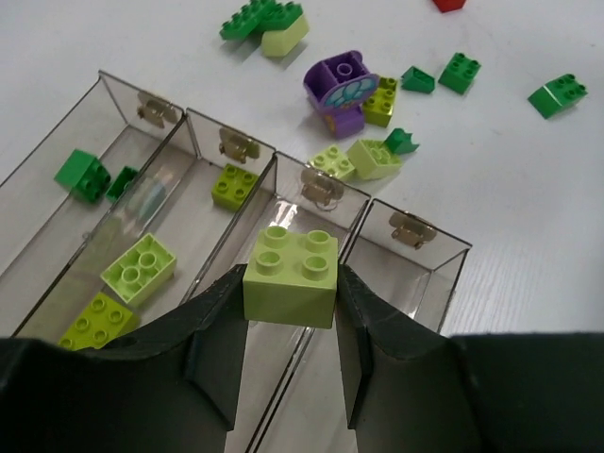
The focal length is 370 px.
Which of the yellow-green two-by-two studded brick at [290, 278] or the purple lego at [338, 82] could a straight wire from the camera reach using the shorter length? the yellow-green two-by-two studded brick
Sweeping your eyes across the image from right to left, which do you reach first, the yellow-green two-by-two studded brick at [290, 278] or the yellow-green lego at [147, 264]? the yellow-green two-by-two studded brick
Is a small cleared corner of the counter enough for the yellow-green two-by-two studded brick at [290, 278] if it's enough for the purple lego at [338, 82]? yes
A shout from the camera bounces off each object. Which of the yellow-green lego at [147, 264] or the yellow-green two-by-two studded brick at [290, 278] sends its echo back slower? the yellow-green lego
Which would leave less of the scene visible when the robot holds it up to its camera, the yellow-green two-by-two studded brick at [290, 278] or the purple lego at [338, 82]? the purple lego
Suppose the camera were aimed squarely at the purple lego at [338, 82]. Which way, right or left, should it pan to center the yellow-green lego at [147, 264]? left
